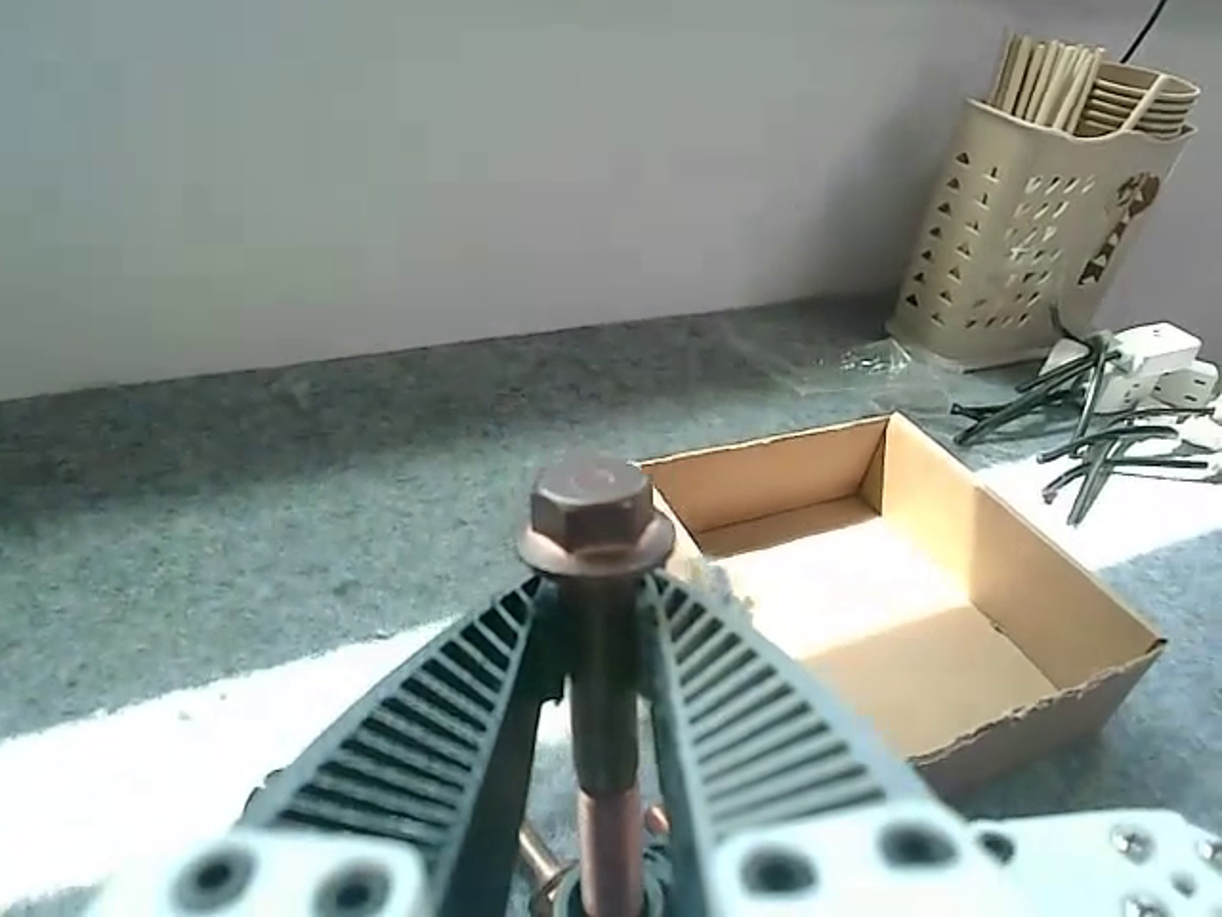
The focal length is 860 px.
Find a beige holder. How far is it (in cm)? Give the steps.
Position in the image: (1032, 213)
Opposite edges: (986, 367), (1073, 136)
Size in the image = sqrt((1073 - 986)^2 + (367 - 136)^2) = 247 px
True size ≈ 17.4 cm
Distance = focal length * true size / size in the image = 860 * 17.4 / 247 = 60.6 cm
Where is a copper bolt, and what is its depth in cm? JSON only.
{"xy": [594, 526], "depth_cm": 10.9}
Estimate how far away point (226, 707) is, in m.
0.309
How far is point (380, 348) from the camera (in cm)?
56.1
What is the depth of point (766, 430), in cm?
54.4
